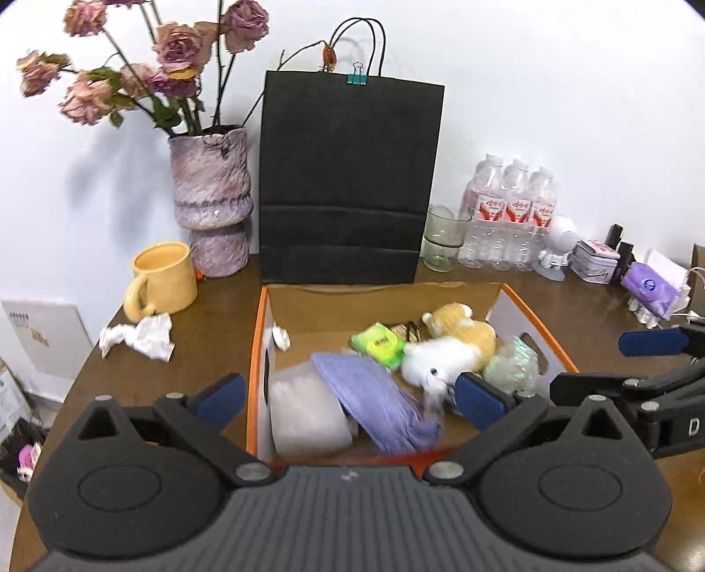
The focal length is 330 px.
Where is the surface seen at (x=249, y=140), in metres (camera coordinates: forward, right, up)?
(0.495, -0.174, 0.262)

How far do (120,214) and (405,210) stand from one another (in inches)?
22.53

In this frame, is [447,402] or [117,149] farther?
[117,149]

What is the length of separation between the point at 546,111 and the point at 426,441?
0.637 metres

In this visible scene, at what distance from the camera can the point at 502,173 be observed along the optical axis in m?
0.568

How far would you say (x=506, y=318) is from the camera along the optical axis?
1.414 ft

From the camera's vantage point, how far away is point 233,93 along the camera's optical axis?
458 mm

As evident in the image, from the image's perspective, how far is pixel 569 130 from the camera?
51.7 cm

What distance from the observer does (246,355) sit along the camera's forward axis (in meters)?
0.388

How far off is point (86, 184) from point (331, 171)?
54.4 centimetres

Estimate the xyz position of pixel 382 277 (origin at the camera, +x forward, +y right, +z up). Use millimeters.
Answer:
(545, 50, 30)

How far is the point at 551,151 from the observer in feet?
1.793

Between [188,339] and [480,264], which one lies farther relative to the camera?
[480,264]

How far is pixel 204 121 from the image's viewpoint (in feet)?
1.273

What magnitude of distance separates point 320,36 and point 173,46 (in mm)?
275

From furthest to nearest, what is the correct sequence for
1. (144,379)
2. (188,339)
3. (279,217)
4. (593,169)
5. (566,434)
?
(593,169), (279,217), (188,339), (144,379), (566,434)

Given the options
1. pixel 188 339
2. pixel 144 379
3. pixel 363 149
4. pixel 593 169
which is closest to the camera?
pixel 144 379

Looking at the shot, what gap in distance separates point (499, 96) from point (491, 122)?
5.6 cm

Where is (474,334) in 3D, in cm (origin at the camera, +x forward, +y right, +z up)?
(35.3, 13.9, -4.4)

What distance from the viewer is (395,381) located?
14.54 inches

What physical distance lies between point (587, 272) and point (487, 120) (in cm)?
41.8

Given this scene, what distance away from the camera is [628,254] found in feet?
1.951
